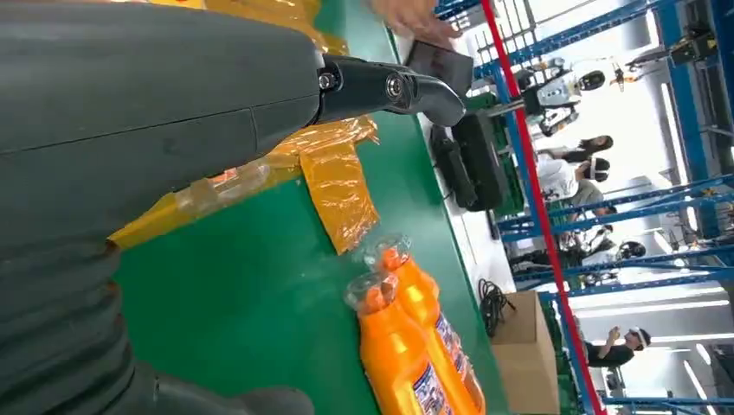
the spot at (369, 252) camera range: 479 millimeters.
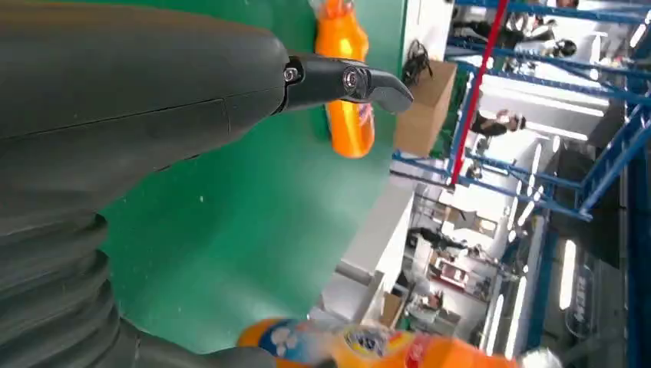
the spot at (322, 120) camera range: 595 millimeters.
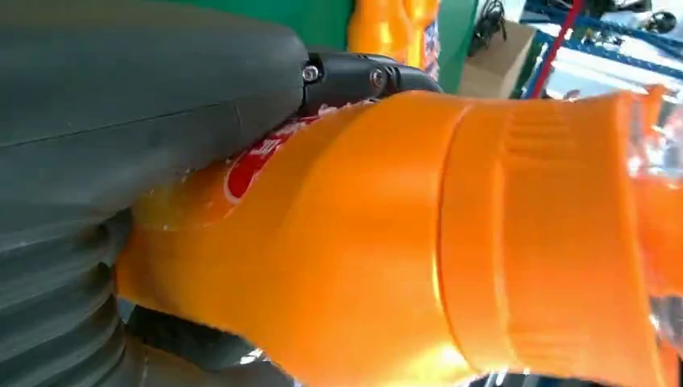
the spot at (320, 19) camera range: 353 millimeters.
